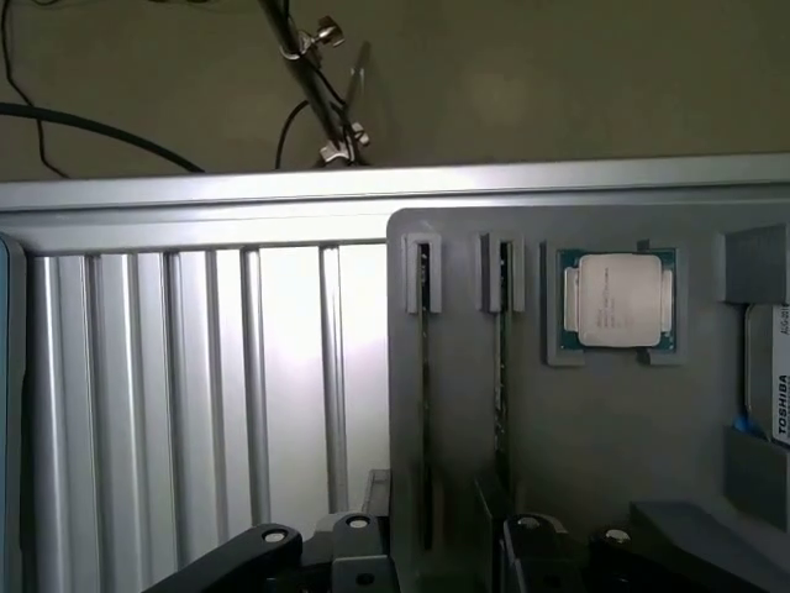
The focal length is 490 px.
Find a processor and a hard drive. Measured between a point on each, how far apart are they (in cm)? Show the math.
Processor: pixel (614, 303), depth ≈ 21.9 cm
Hard drive: pixel (770, 371), depth ≈ 20.9 cm
Difference across the image ≈ 7.1 cm
Depth difference = 21.9 − 20.9 = 1.0 cm
Straight-line distance = √(difference across the image² + depth difference²) = √(7.1² + 1.0²) = 7.2 cm
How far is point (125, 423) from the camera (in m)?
0.25
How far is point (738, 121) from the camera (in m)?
1.08
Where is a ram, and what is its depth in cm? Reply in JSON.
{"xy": [424, 371], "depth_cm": 23.1}
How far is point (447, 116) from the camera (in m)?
1.09
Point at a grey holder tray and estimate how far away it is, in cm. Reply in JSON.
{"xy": [594, 457], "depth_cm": 23.4}
